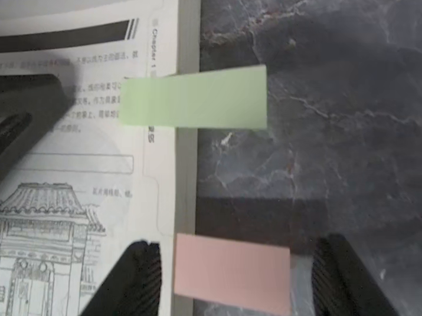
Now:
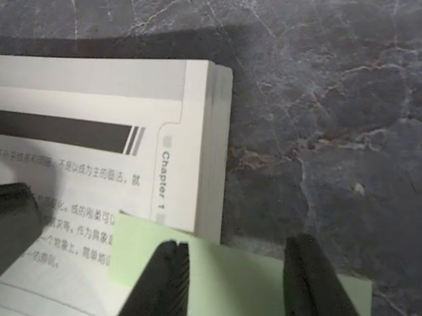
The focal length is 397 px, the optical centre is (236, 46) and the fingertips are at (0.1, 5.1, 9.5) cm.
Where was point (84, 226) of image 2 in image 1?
[99, 97]
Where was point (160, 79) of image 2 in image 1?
out of view
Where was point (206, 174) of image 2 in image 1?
[183, 39]
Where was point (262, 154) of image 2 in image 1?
[224, 33]
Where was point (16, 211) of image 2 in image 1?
[50, 85]
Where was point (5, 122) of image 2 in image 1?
[31, 42]
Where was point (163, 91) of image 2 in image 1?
out of view
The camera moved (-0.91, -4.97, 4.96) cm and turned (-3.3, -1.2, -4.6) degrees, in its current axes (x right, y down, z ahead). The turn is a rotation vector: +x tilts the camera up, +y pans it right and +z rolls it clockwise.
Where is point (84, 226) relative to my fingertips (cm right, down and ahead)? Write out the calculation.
Same point in image 1: (99, 97)
Lens distortion: small
Corrected for the turn = (99, 97) rotated by (3.3, 1.2, 4.6) degrees = (106, 63)
Disparity in y = 63 − 226 = -163 px
Pixels from centre = 63 − 46 = 17 px
Depth = (focal length × move down − pixels from centre × move ahead) / disparity = (397 × (-4.97) − 17 × 4.96) / (-163) = (-1973.09 − 84.32) / (-163) = -2057.41 / (-163) = 12.6 cm
Right of the camera ≈ -4.8 cm
Down from the camera ≈ 5.3 cm
Offset = (right, down, depth) − fingertips = (-4.8, 5.3, 12.6) − (0.1, 5.1, 9.5) = (-4.9, 0.2, 3.1) cm
Between the fingers? no
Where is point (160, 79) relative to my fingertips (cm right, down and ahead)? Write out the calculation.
Same point in image 1: out of view, so can't triangulate
Estimated depth ≈ 13.1 cm
Right of the camera = (x − centre x) × depth / focal length = (160 − 236) × 13.1 / 397 = -2.5 cm
Down from the camera = (y − centre y) × depth / focal length = (79 − 46) × 13.1 / 397 = 1.1 cm
Offset = (right, down, depth) − fingertips = (-2.5, 1.1, 13.1) − (0.1, 5.1, 9.5) = (-2.6, -4.0, 3.6) cm
Between the fingers? no
